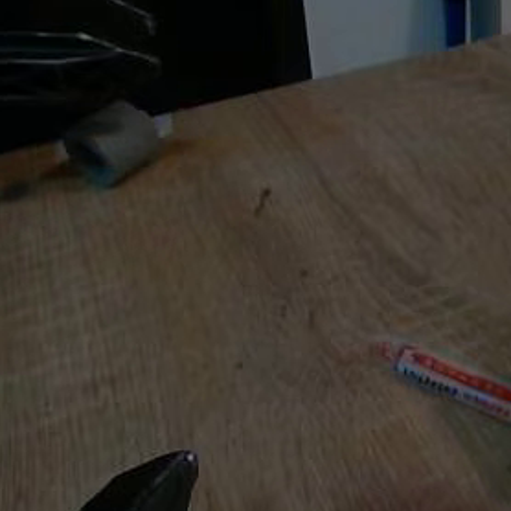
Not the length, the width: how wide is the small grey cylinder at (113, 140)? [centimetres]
roughly 3.9 centimetres
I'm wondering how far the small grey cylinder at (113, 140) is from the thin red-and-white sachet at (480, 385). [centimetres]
roughly 20.3 centimetres
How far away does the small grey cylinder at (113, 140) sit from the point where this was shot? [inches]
roughly 12.6 inches
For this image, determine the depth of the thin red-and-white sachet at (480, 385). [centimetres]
roughly 21.2 centimetres
